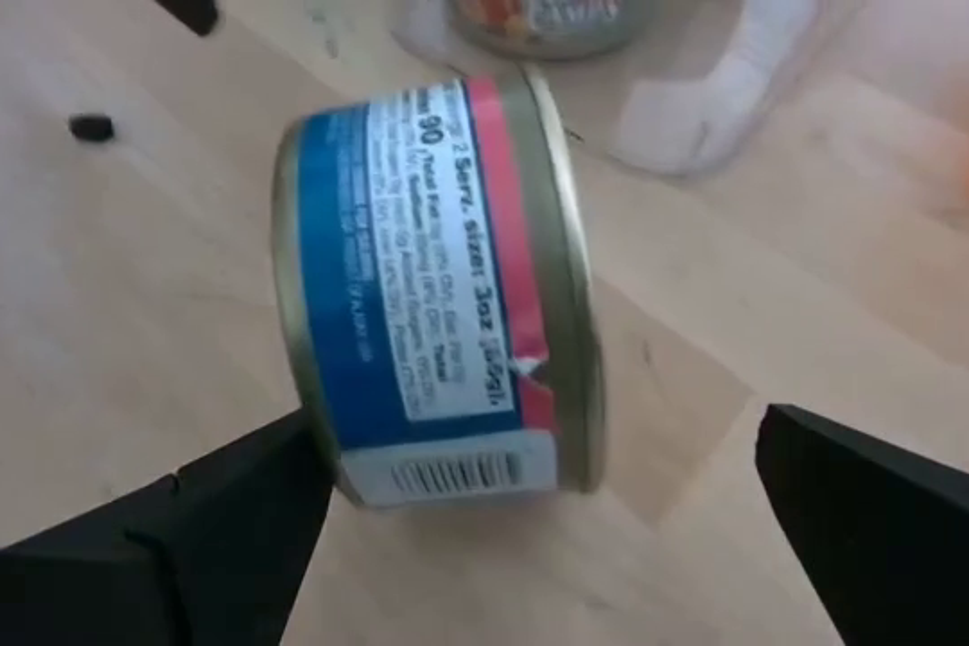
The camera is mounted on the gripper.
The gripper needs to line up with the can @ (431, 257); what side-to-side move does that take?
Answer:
0.7 inches left
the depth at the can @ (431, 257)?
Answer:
3.1 inches
